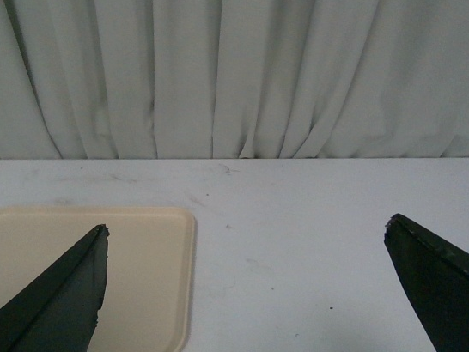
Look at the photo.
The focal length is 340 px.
How far across, left or right, is the plate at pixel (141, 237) from the jaws? Report lengths in cm. Just the number. Count right as positive. -9.5
Camera-to-plate range? Report lengths in cm. Just the number. 45.5
